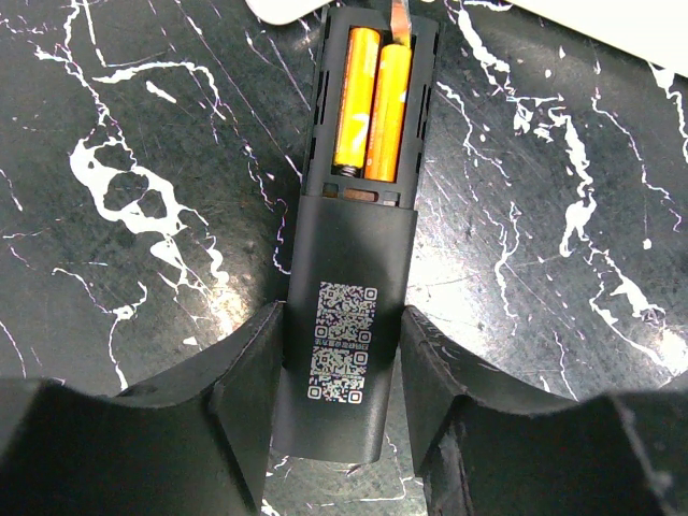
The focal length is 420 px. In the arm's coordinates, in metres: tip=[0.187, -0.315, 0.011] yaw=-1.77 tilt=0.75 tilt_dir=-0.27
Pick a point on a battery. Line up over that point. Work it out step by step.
Battery: pixel (363, 40)
Spot straight below the gripper: (340, 316)
Gap right in the image ≈ 0.006 m
Gap up in the image ≈ 0.090 m
Image right, in the arm's axes = (cos(yaw), sin(yaw)) = (cos(-1.77), sin(-1.77)) = (-0.198, -0.980)
Image up, in the arm's axes = (-sin(yaw), cos(yaw)) = (0.980, -0.198)
Move = gap right · image right + gap up · image up = 0.006 · (-0.198, -0.980) + 0.090 · (0.980, -0.198) = (0.087, -0.024) m
Goal = tip + move = (0.187, -0.315) + (0.087, -0.024) = (0.274, -0.339) m
Distance to move = √(0.087² + (-0.024)²) = 0.090 m
Lined up before moving (within 0.02 m)? 0.090 ≥ 0.02, so no
